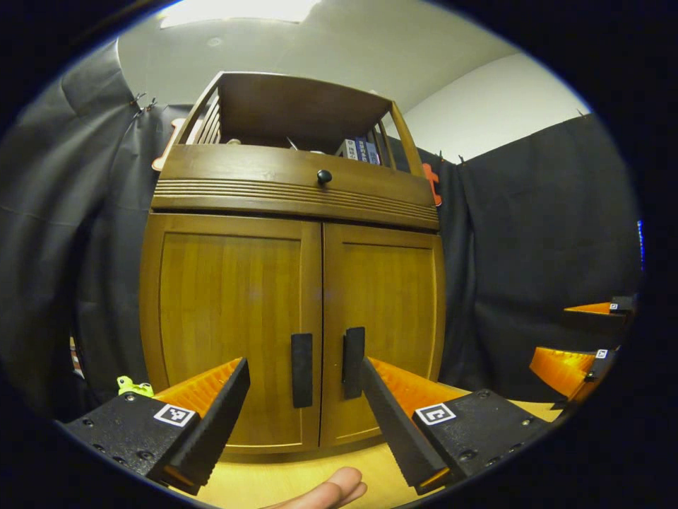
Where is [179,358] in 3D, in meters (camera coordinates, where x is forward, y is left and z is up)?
(0.220, 0.211, -0.165)

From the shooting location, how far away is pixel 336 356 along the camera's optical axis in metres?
0.32

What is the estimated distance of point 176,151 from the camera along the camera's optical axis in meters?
0.27

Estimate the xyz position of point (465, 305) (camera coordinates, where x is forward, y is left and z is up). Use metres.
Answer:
(0.976, -0.638, -0.279)

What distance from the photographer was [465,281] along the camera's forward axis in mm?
994

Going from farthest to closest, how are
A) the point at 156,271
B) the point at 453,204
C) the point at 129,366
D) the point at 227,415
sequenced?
the point at 453,204, the point at 129,366, the point at 156,271, the point at 227,415

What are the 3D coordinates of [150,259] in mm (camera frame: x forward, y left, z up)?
(227, 252, -6)

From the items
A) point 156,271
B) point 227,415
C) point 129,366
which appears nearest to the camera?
point 227,415

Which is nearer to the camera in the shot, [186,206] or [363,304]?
[186,206]

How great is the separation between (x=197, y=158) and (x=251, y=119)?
18.81 inches

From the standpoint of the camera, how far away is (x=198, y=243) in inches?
10.36

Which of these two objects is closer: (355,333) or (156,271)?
(156,271)

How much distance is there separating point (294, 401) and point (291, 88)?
857 millimetres

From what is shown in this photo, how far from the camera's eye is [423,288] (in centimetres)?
40.7

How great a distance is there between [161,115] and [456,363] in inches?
75.98

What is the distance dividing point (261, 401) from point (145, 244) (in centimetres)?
31.5

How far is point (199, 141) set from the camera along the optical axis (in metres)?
0.42

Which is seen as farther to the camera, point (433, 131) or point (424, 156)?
point (433, 131)

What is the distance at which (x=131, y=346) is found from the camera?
0.42m

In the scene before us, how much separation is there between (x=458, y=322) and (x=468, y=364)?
0.884 ft

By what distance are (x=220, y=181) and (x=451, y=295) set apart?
105.6cm

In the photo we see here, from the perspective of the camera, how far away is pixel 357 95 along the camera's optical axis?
555 millimetres

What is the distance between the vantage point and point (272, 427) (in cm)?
25.3
